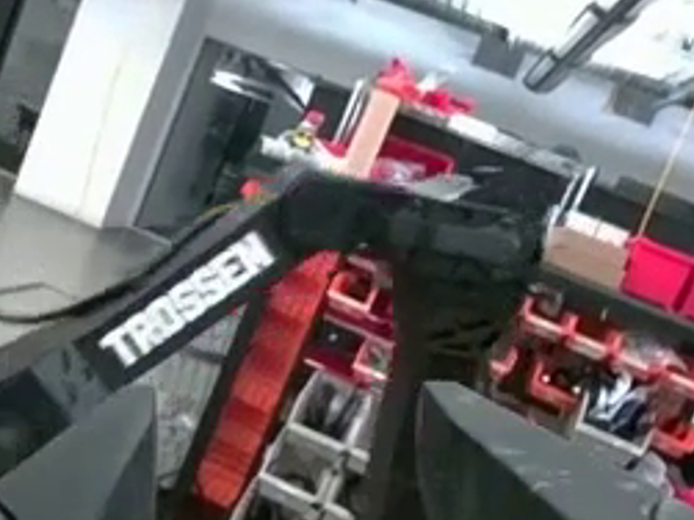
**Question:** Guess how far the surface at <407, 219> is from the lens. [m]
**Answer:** That's 0.447 metres.

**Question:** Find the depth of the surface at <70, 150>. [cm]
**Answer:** About 465.8 centimetres.

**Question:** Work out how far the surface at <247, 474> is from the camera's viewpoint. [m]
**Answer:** 2.467 metres, roughly.

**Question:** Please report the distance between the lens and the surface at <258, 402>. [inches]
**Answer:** It's about 97.2 inches away.

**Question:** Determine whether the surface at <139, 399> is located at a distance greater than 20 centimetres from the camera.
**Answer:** No.

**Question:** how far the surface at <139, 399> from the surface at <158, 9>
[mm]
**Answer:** That's roughly 4848 millimetres.

